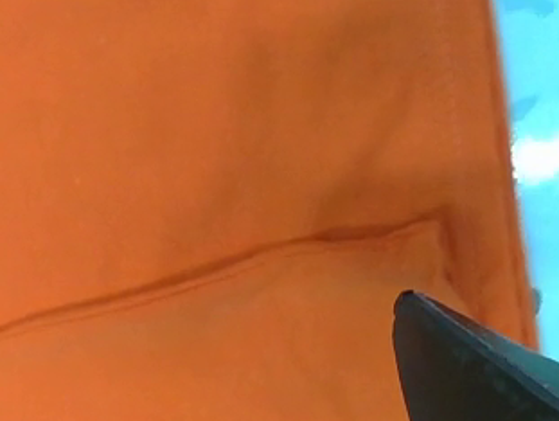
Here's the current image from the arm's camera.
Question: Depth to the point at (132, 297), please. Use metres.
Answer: about 0.253 m

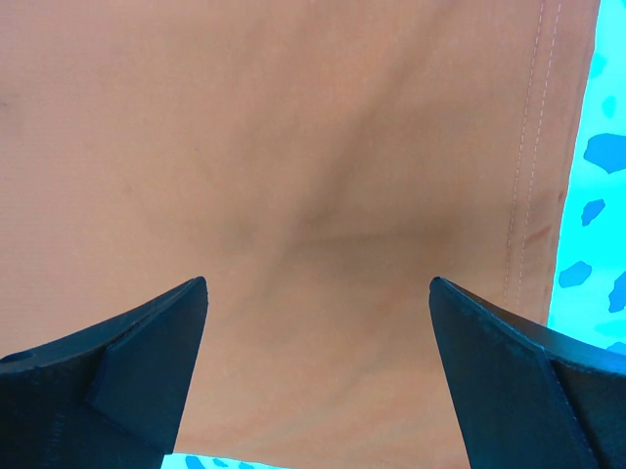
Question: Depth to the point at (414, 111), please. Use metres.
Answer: about 0.169 m

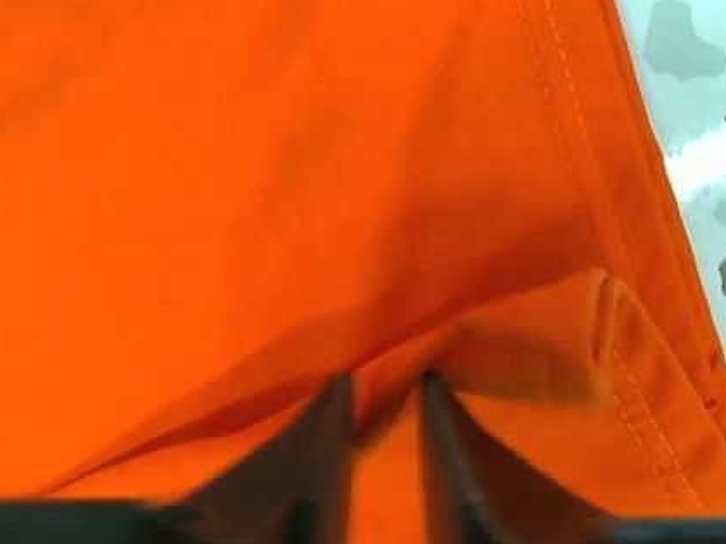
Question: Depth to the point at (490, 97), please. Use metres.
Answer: about 0.167 m

